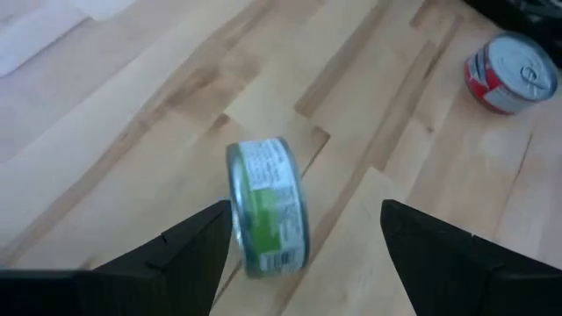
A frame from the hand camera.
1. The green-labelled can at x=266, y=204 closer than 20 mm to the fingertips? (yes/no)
no
